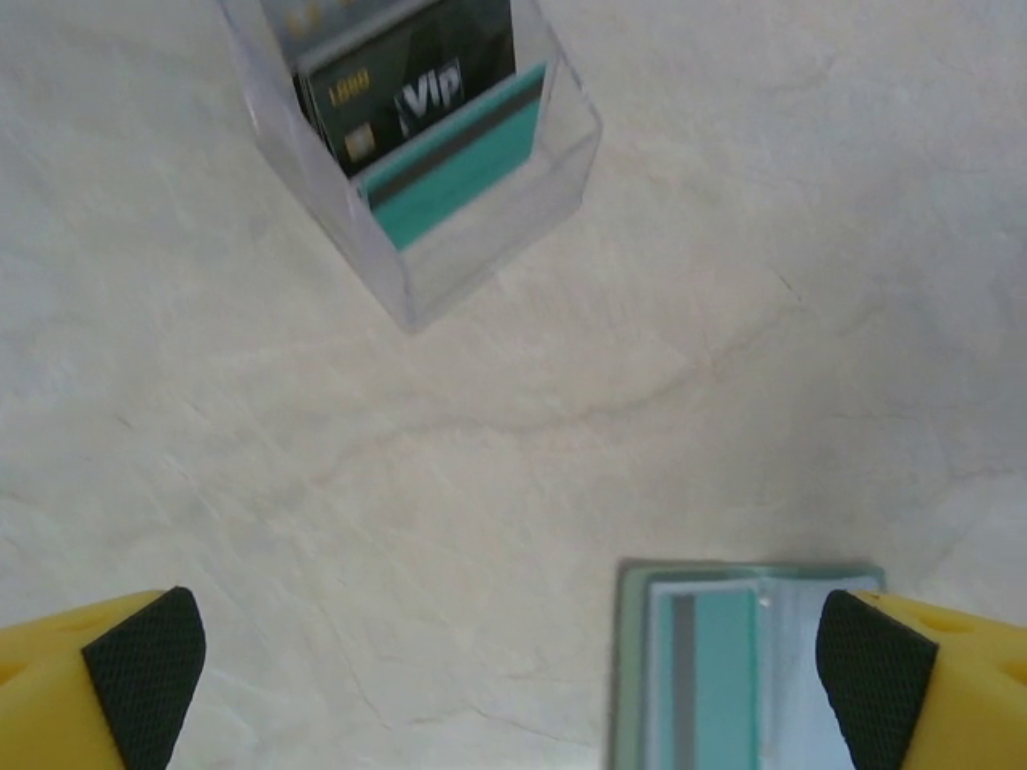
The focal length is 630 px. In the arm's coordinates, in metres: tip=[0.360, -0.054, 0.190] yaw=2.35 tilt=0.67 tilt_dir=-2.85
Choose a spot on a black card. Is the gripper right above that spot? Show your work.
Black card: pixel (411, 98)
Spot straight below the gripper: (360, 527)
Gap right in the picture ≈ 0.008 m
Gap up in the picture ≈ 0.153 m
Picture right, in the arm's axes = (cos(yaw), sin(yaw)) = (cos(2.35), sin(2.35)) = (-0.703, 0.711)
Picture up, in the arm's axes = (-sin(yaw), cos(yaw)) = (-0.711, -0.703)
Move = gap right × picture right + gap up × picture up = 0.008 × (-0.703, 0.711) + 0.153 × (-0.711, -0.703) = (-0.114, -0.102) m
Goal = tip + move = (0.360, -0.054) + (-0.114, -0.102) = (0.246, -0.156) m
Length of the move = √((-0.114)² + (-0.102)²) = 0.153 m
Lined up (within 0.02 m)? 0.153 ≥ 0.02, so no
